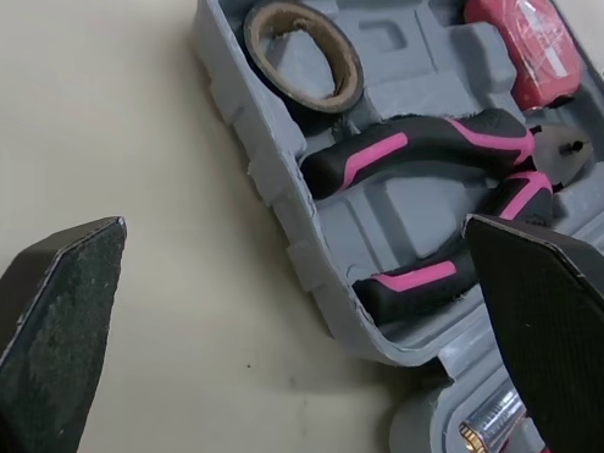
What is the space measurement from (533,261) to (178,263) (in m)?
0.079

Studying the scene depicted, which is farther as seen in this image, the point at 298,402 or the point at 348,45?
the point at 348,45

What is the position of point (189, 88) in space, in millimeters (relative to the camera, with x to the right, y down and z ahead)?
(-33, -40, 137)

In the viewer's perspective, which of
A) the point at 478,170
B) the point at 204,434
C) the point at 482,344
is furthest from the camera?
the point at 478,170

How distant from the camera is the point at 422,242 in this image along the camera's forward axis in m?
0.154

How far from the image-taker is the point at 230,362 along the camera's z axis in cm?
11.8

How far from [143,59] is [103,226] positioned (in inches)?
2.54

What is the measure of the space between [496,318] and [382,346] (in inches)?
1.40

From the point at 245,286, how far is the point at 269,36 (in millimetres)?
77

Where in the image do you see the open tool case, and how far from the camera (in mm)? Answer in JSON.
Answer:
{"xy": [256, 155], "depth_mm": 129}

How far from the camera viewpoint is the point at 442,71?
188mm

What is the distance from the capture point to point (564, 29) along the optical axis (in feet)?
0.742

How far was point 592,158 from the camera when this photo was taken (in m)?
0.215

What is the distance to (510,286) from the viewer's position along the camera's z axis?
0.084 m

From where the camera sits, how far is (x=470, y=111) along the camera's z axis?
183 mm

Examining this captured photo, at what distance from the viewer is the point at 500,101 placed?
20.0 centimetres

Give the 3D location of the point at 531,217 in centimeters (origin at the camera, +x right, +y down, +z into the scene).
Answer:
(8.1, -0.3, 17.2)

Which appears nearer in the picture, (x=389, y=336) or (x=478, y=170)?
(x=389, y=336)
